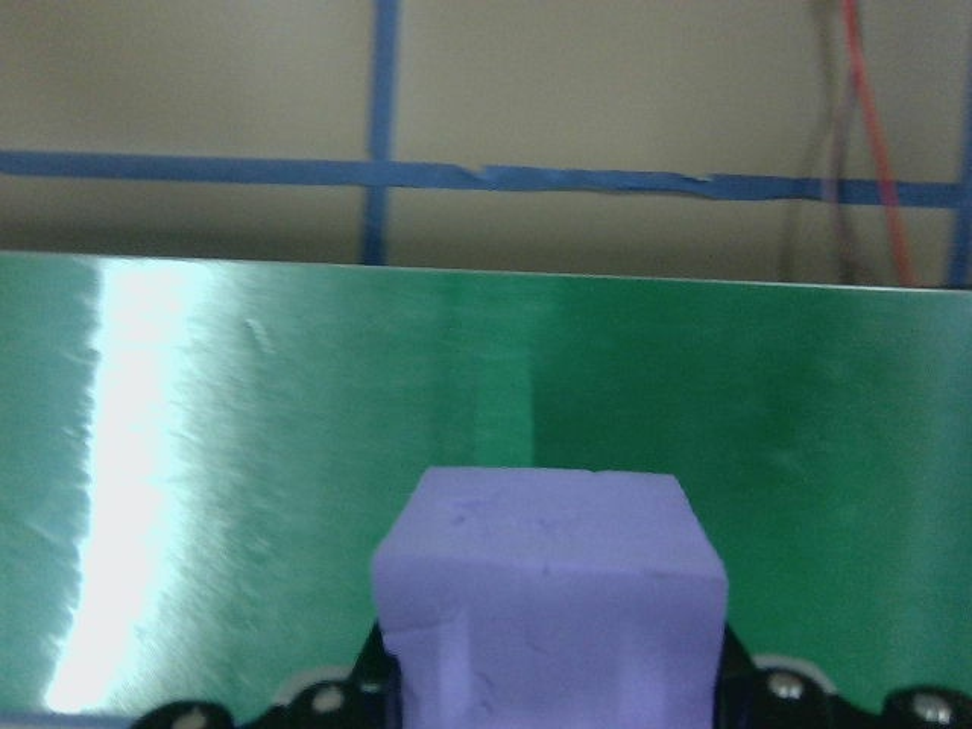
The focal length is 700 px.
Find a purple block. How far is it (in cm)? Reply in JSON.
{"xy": [549, 599], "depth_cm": 12.2}
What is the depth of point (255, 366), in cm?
22.2
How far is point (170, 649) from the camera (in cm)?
22.9
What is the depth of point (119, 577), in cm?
22.7
